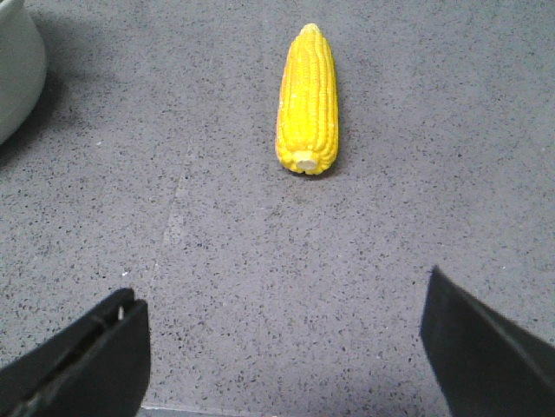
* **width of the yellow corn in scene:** 48 mm
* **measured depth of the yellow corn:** 330 mm
